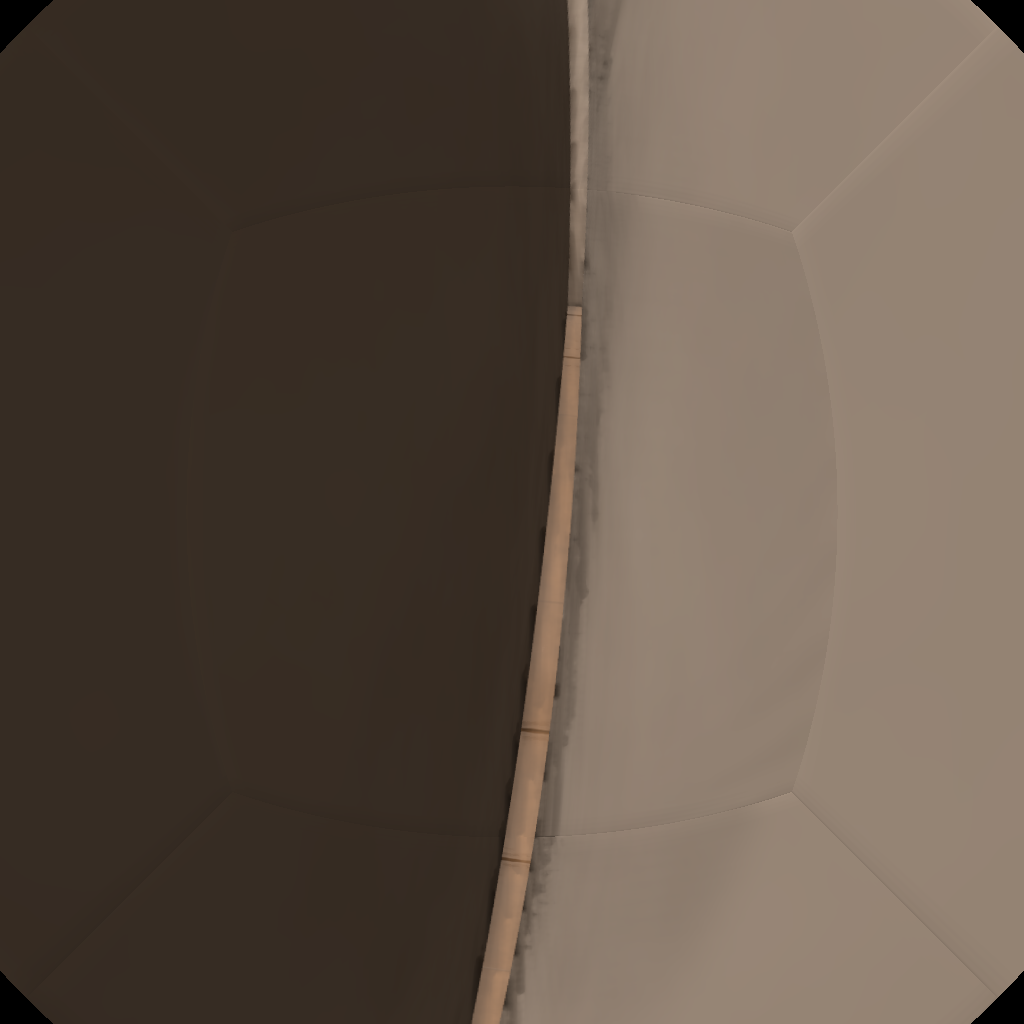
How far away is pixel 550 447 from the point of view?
113.8cm

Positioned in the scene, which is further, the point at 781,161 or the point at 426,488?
the point at 426,488

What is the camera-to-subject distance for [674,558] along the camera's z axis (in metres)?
0.11

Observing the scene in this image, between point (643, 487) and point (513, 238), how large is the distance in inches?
8.09

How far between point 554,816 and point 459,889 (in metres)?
0.17

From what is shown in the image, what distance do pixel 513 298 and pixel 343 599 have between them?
0.859 feet

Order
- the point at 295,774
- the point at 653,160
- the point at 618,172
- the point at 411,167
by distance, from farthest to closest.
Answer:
the point at 618,172
the point at 653,160
the point at 411,167
the point at 295,774

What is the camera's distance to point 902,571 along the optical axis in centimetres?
2.7

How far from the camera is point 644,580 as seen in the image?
15.1 centimetres

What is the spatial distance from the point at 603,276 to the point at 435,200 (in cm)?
44.2

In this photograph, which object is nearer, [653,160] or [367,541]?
[367,541]

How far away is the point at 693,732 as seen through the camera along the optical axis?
7.5 cm

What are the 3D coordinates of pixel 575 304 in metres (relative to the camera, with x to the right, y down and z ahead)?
(0.358, -1.170, 2.120)

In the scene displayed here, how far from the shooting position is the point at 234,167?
0.03 m

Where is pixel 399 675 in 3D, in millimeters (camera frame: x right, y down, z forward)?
(-36, 53, 123)

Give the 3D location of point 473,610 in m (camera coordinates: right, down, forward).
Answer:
(-0.023, 0.058, 0.239)

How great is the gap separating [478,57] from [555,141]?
0.64 meters

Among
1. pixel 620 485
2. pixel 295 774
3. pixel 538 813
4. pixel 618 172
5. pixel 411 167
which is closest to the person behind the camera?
pixel 295 774

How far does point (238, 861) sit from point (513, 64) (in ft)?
1.27

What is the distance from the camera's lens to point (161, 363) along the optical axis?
0.03m

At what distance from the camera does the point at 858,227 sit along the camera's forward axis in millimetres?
28

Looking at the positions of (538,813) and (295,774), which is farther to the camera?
(538,813)

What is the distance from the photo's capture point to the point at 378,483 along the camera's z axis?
0.329ft
